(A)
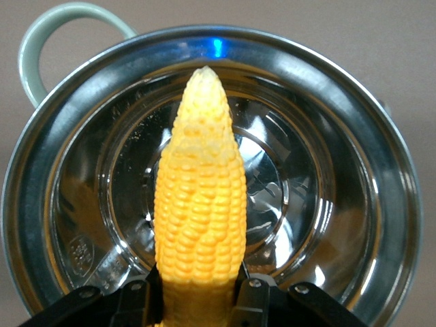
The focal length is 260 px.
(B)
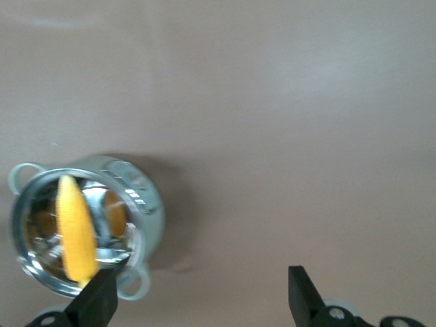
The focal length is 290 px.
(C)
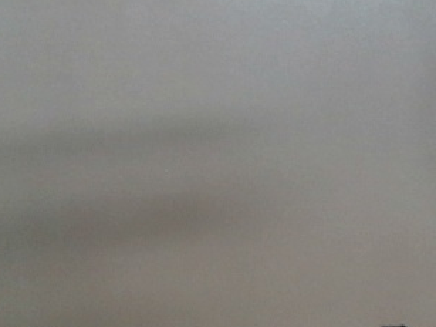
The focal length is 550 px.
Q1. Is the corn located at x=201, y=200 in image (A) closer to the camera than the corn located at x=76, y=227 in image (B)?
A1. Yes.

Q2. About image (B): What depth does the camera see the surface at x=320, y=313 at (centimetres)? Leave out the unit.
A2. 10.7

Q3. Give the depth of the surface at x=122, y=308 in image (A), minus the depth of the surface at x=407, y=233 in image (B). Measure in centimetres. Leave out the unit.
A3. -47.9

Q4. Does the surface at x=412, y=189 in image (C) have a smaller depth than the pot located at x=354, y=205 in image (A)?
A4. No.

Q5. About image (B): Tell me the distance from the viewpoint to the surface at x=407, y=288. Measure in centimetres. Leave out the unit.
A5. 59.3

